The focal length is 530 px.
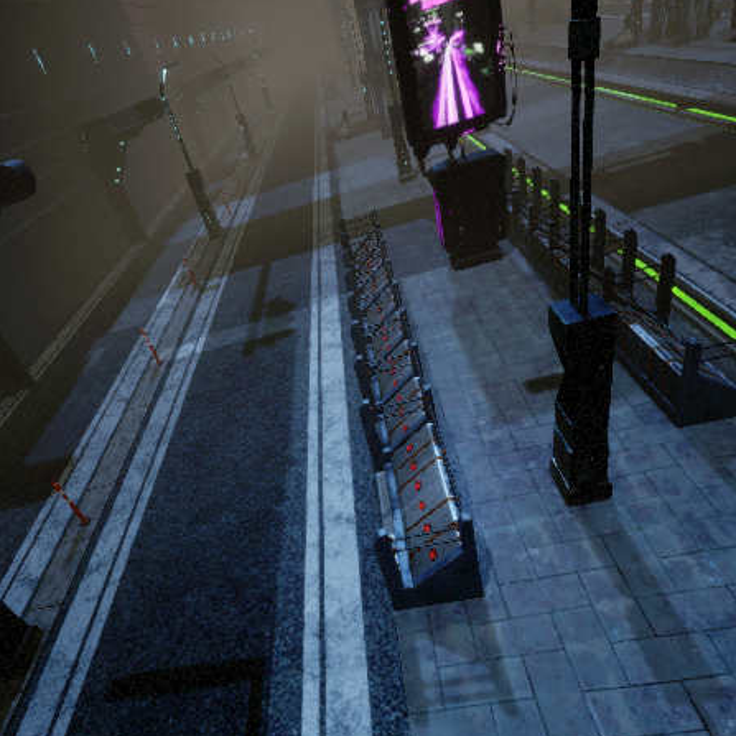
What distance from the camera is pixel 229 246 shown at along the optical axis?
19.7 meters

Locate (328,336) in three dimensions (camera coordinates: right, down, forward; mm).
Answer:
(-930, -627, 11803)

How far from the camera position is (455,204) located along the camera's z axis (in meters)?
12.3

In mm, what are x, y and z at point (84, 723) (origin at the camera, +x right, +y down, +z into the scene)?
(-3214, 4039, 5248)

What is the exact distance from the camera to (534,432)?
7.82m

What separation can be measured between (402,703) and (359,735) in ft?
1.67

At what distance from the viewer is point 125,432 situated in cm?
1031

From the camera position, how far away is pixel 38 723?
5.34m

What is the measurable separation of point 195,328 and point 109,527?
7058mm

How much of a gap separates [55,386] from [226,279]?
6.10 meters

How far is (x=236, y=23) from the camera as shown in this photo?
73.8 metres

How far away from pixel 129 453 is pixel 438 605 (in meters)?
6.79

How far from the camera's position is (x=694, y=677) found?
185 inches

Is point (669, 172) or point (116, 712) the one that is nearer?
point (116, 712)

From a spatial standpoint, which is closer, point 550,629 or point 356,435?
point 550,629

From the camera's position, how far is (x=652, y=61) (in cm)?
2739

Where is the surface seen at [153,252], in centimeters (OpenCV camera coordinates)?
(-895, -467, 2174)

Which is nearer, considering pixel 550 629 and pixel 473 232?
pixel 550 629

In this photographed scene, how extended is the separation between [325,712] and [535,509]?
345cm

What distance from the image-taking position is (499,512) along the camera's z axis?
6692 mm

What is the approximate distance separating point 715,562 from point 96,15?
32.8 metres

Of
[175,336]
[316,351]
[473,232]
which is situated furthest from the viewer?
[175,336]

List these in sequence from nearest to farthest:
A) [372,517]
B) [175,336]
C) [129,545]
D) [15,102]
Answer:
[372,517]
[129,545]
[175,336]
[15,102]
